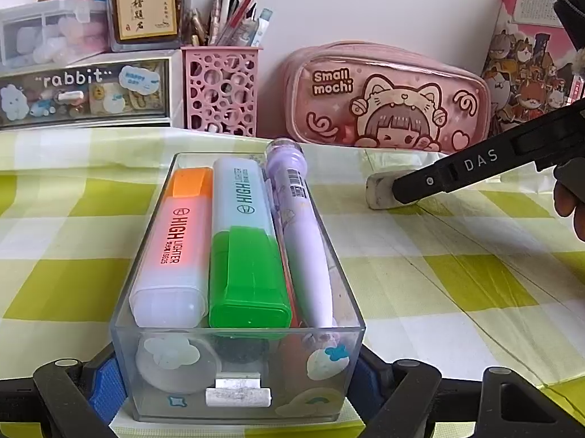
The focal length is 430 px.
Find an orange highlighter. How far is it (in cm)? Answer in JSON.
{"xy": [170, 288], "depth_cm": 11.2}
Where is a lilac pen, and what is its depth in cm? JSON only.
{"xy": [286, 165], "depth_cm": 18.7}
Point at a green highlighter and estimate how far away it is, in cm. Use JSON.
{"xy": [248, 296], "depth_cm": 11.0}
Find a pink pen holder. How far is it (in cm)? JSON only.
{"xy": [220, 76], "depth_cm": 37.3}
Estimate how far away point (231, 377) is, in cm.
11.6
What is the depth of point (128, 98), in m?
0.294
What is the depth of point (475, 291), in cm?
20.1
